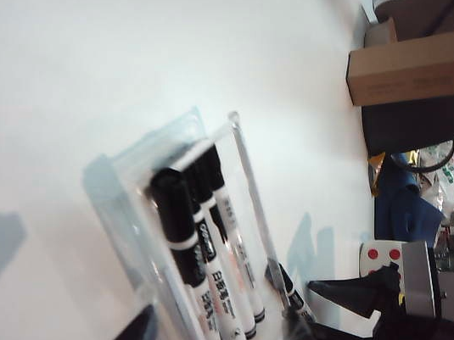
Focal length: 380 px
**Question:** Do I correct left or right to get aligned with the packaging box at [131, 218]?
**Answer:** left

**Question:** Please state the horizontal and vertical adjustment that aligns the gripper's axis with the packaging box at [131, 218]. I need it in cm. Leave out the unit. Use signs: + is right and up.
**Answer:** [-5.7, -4.2]

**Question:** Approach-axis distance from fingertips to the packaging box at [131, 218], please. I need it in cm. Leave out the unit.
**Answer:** 9.8

